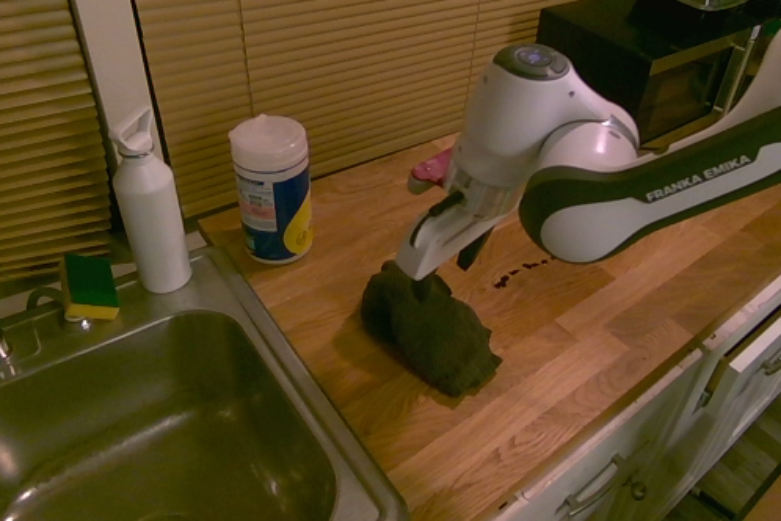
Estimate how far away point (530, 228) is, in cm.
56.4
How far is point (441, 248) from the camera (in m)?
0.669
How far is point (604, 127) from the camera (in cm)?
58.7
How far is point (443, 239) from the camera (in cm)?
65.2
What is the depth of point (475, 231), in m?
0.723
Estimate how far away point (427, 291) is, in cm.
76.2
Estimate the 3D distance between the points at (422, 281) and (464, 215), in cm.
13.5
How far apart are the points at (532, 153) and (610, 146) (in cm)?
8.1
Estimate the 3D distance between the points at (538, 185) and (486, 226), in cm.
20.8
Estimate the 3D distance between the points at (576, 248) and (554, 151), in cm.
9.3
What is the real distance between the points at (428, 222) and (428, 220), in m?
0.003
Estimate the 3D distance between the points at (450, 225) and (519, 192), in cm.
8.1
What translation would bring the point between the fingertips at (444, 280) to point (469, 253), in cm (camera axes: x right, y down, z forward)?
3.3, -3.4, 0.9
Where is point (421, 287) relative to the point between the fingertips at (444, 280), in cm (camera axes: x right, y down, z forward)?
-2.9, 0.1, -4.6
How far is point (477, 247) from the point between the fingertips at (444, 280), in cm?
6.1
